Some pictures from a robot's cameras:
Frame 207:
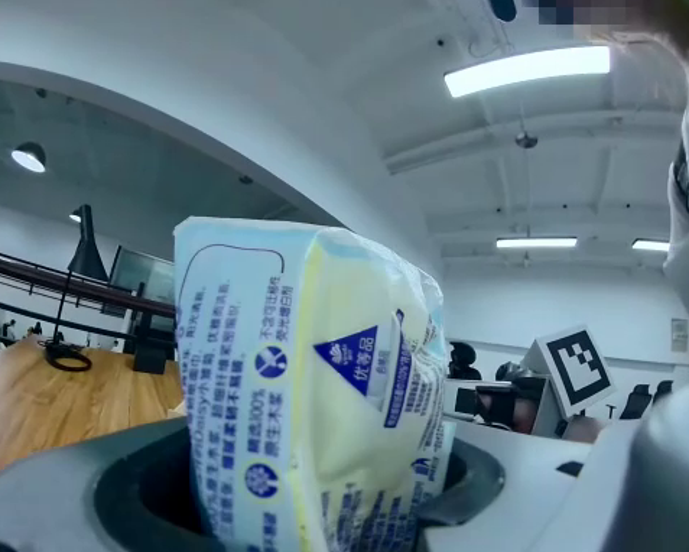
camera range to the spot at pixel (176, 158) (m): 3.02
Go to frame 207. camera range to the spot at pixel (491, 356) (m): 3.85
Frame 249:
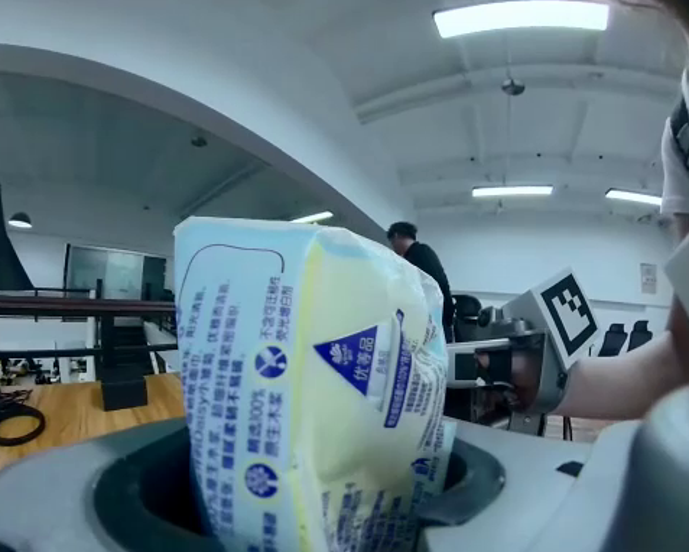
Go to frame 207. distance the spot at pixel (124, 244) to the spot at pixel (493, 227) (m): 8.71
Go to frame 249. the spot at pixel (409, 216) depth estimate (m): 4.33
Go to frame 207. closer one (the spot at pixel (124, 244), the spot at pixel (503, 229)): spot at pixel (503, 229)
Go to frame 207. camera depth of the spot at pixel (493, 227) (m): 3.51
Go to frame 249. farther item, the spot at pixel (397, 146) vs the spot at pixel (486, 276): spot at pixel (486, 276)
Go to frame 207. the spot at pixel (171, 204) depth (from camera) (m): 4.40
